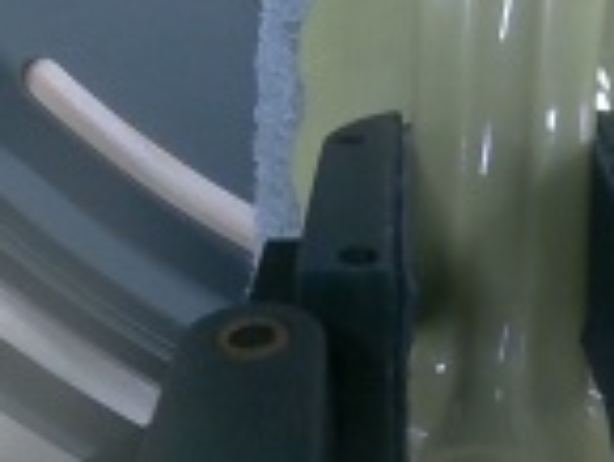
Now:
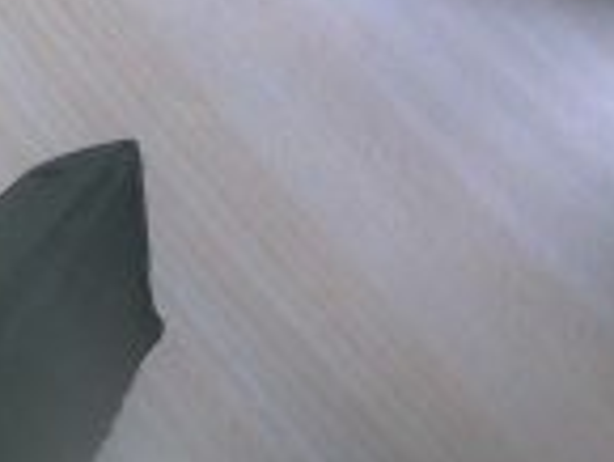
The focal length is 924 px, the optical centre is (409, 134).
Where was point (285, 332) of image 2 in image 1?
out of view
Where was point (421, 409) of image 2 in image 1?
out of view
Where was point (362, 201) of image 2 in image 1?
out of view
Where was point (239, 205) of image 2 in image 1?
out of view
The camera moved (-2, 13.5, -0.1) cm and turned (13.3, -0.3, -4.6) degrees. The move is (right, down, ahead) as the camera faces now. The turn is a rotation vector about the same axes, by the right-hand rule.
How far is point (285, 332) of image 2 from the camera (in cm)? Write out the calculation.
Same point in image 1: out of view, so can't triangulate
Depth: about 15.0 cm
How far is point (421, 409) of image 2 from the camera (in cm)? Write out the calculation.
Same point in image 1: out of view, so can't triangulate
Depth: about 14.7 cm
